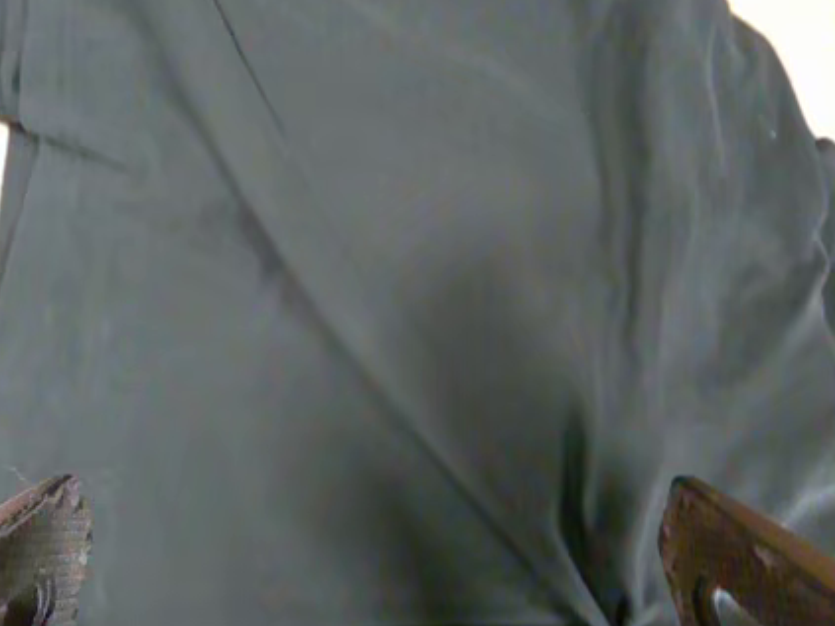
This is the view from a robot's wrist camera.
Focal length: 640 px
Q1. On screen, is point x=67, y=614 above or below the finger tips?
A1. below

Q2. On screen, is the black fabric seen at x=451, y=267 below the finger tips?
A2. no

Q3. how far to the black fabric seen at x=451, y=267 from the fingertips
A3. 24.3 centimetres

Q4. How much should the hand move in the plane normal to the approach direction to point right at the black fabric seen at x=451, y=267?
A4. 3.7 centimetres right, then 6.8 centimetres down

